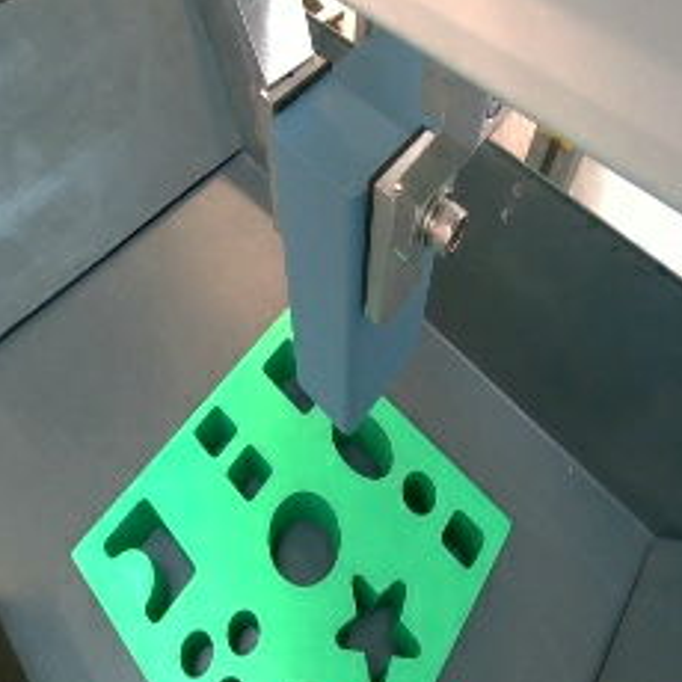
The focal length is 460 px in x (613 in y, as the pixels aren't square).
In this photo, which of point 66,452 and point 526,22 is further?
point 66,452

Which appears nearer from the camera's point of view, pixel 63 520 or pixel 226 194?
pixel 63 520

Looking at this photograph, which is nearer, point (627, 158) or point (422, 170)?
point (627, 158)

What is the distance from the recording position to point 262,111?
12.3 cm

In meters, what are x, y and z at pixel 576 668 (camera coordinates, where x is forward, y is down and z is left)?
(0.358, 0.188, -0.180)

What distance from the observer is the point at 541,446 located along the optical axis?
43.7cm

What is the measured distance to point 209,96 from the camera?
1.794 ft

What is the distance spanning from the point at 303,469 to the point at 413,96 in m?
0.269

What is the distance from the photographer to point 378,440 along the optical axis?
0.392 metres

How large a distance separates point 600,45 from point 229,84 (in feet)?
1.803

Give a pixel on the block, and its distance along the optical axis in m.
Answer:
(333, 295), 0.138 m

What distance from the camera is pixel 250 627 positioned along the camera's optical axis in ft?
1.109

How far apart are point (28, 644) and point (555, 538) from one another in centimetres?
42.7

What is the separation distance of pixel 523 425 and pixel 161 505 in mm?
326

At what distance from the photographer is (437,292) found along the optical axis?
0.462 metres

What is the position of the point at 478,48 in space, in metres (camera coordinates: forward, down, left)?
(0.074, -0.035, -0.022)

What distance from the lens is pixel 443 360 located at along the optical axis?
0.470 m

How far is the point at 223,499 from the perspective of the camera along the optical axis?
0.342m
